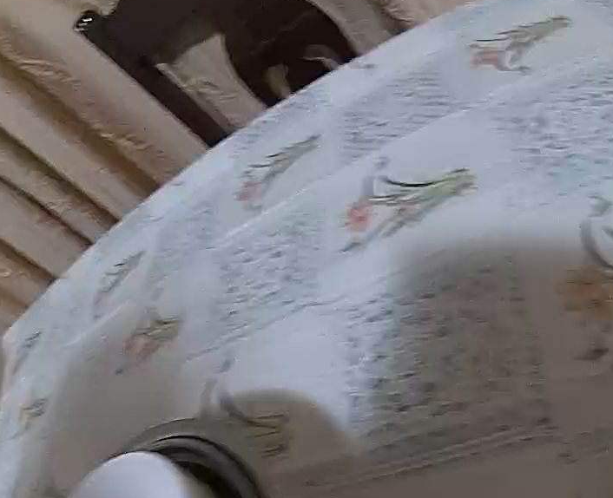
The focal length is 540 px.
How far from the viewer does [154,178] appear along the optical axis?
0.855m

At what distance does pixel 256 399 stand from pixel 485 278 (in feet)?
0.396

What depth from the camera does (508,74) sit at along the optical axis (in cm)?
30.0

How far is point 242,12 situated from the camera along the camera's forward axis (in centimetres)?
66.5

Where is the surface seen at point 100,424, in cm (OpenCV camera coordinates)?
(-14.7, 11.7, 34.2)

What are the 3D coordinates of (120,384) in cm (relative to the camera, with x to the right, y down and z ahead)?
(-13.3, 9.1, 35.5)

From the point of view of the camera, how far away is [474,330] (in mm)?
195

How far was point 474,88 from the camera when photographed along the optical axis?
31.2 cm

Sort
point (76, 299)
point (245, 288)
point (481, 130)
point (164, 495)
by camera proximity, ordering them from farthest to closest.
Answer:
point (76, 299)
point (245, 288)
point (481, 130)
point (164, 495)

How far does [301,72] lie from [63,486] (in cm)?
58.7

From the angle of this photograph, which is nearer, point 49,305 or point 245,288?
point 245,288

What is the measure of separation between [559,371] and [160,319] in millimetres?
287

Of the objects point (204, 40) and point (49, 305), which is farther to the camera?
point (204, 40)

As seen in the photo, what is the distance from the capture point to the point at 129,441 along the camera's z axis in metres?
0.300

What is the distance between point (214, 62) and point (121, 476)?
699mm

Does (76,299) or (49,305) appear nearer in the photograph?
(76,299)

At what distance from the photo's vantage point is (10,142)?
0.779 meters

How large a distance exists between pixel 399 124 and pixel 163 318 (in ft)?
0.683

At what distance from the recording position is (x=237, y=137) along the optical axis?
475mm

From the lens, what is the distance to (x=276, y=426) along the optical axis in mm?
227

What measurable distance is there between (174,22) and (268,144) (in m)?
0.367

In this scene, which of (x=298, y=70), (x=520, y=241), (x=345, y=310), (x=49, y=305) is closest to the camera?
(x=520, y=241)

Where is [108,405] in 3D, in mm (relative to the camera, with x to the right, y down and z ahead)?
(-141, 104, 348)
